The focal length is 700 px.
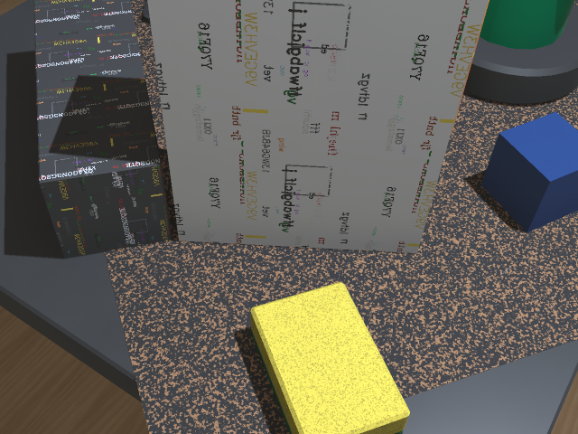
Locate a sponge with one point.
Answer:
[326,365]

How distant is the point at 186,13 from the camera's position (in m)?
0.330

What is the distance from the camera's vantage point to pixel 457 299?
17.22 inches

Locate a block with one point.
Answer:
(536, 171)

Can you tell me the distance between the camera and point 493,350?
0.414m

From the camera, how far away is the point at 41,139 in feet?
1.369

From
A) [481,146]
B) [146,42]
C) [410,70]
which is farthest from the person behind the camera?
[146,42]

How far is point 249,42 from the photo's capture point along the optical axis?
34.1cm

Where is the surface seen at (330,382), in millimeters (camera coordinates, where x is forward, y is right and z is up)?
(367, 22, -87)

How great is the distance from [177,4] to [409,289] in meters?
0.225

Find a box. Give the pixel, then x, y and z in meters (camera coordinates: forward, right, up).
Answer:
(96, 128), at (0.425, -0.118, 0.054)

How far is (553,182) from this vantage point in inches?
17.34

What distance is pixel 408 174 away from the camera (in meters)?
0.405

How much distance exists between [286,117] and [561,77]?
28.1cm

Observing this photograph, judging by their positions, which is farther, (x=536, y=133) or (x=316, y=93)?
(x=536, y=133)

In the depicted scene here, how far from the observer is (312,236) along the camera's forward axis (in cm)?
45.1

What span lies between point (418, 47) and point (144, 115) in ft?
0.596

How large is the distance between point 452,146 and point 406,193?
131mm

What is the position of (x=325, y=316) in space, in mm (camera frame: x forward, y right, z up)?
(394, 21, -56)

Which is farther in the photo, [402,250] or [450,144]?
[450,144]
